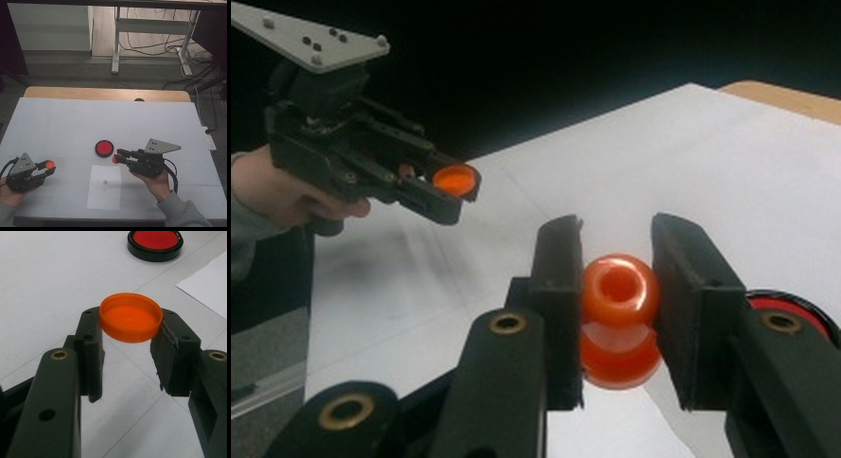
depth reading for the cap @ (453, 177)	305 mm
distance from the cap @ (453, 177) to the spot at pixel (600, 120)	300 mm
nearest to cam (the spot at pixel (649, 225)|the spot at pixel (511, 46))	the spot at pixel (649, 225)
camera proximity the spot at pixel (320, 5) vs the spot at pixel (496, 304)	the spot at pixel (496, 304)
